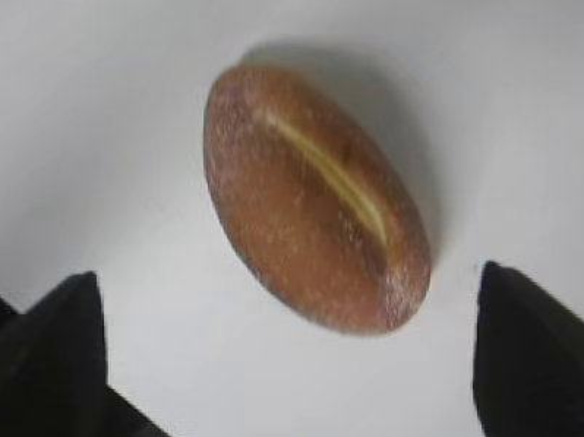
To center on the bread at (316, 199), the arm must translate right.
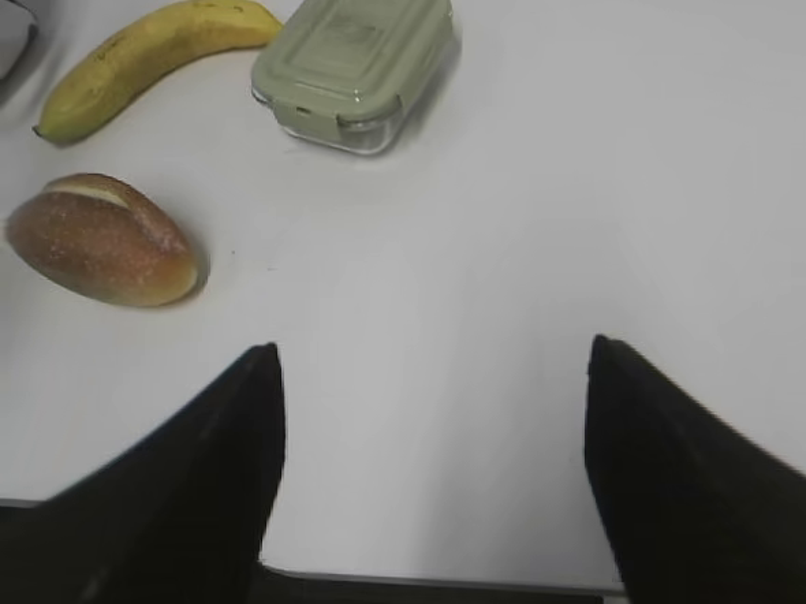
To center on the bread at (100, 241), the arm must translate left.
